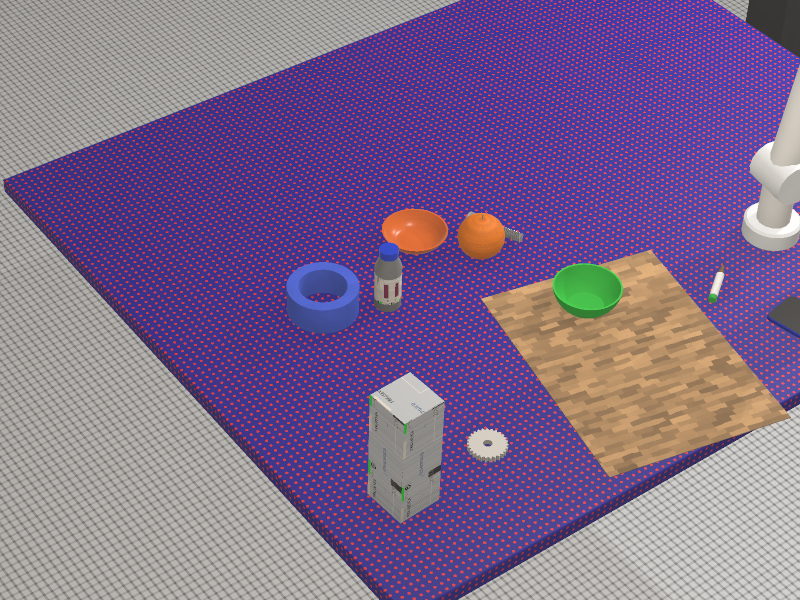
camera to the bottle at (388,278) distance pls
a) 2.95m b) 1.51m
a)
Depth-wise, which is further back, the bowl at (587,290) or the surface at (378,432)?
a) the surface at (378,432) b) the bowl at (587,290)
b)
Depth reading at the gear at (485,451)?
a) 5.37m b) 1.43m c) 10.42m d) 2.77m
d)
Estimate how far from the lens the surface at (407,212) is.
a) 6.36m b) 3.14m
b)
